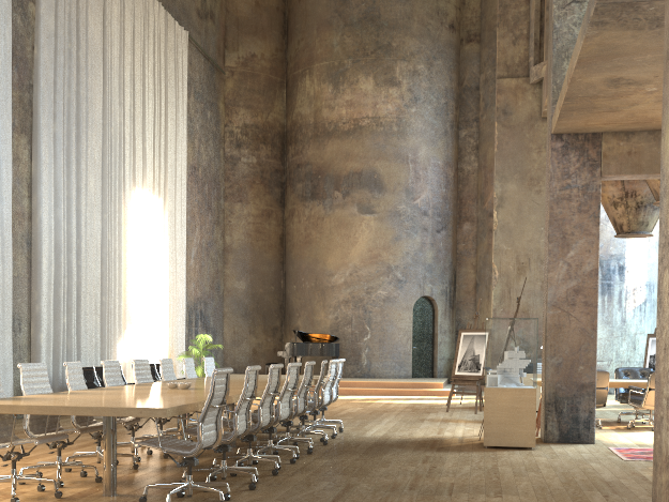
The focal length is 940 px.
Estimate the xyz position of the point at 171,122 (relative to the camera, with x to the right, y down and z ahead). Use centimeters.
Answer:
(-373, -290, 2198)

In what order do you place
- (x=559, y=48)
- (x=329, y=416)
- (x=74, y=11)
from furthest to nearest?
(x=74, y=11) > (x=329, y=416) > (x=559, y=48)

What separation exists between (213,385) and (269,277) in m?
20.9

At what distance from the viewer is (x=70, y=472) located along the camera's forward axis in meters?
8.40

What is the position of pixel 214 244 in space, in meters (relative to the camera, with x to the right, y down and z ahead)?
(-3.28, -0.16, 25.87)

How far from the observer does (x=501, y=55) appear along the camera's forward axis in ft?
64.0

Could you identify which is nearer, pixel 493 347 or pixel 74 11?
pixel 74 11

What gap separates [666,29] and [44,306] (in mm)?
11888

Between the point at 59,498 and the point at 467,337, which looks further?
the point at 467,337

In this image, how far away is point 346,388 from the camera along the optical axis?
76.3 feet

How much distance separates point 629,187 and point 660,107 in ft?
32.8

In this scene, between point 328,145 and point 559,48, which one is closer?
point 559,48

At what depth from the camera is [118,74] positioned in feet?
61.6

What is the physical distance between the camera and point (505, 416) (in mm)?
10994

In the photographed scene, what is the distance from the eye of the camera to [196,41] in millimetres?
24644

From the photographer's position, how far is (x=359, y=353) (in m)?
25.7

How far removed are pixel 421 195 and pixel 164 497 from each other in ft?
65.5

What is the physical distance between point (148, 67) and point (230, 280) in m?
7.88

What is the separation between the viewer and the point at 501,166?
1917cm

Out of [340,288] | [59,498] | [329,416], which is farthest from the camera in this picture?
[340,288]

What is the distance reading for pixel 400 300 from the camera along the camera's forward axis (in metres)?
25.9

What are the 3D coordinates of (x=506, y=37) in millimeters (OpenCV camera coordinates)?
(3368, -4121, 19522)

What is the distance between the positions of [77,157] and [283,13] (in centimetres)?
1339
